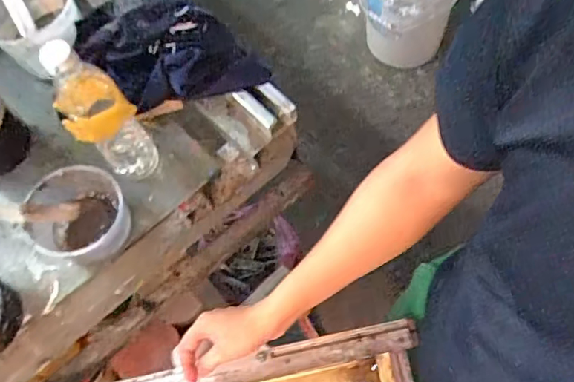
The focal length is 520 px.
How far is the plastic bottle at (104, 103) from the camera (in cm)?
62.0
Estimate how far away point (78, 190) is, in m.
0.620
